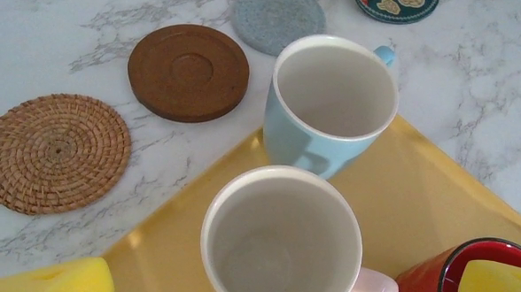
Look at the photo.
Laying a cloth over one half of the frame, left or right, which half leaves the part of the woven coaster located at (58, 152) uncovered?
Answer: Right.
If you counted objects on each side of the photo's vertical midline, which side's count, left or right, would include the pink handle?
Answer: Right.
